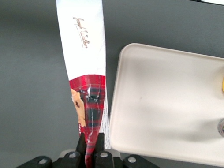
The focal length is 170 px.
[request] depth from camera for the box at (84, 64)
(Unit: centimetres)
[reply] About 13.0 centimetres.
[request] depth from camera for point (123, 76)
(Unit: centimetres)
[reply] About 42.4 centimetres.
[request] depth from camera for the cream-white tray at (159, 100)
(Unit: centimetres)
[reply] About 43.3 centimetres.
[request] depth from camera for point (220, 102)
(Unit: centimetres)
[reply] About 44.6 centimetres.
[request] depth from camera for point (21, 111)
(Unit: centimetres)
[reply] About 41.0 centimetres.
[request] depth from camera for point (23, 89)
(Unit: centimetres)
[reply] About 41.0 centimetres.
